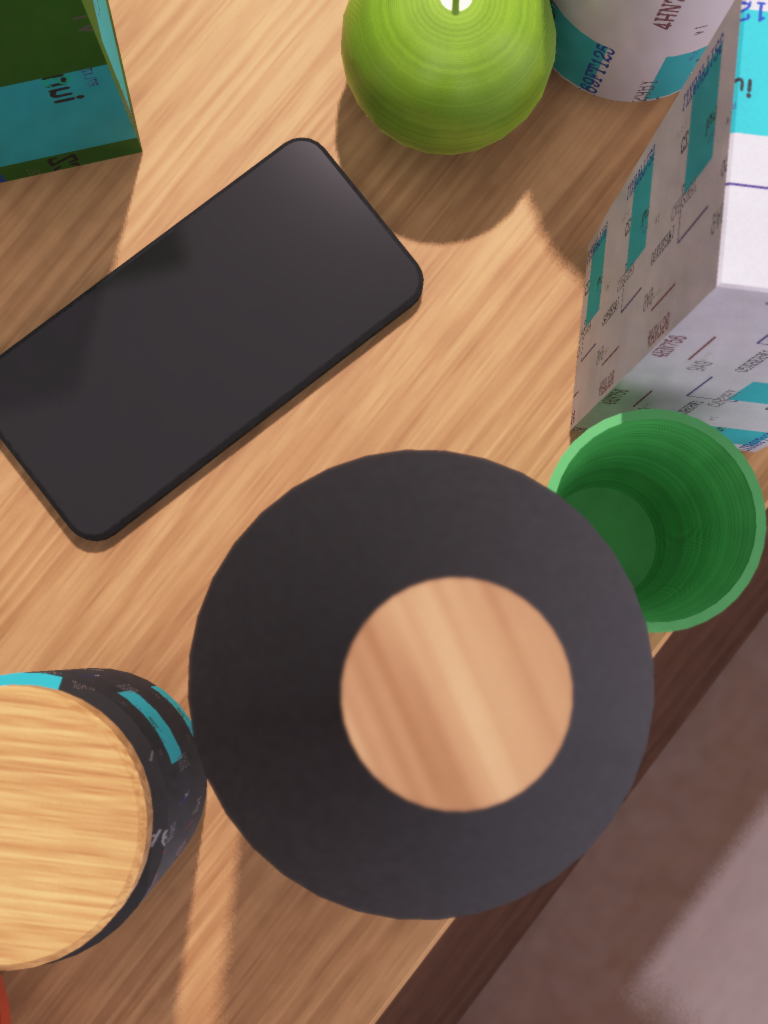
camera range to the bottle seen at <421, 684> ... 17.3 centimetres.
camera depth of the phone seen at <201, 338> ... 48.5 centimetres.
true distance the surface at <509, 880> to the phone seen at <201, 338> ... 29.3 centimetres.
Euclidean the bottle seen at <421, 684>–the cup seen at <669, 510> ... 30.9 centimetres.
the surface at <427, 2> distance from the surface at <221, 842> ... 29.5 centimetres.
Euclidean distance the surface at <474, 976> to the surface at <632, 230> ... 104.3 centimetres.
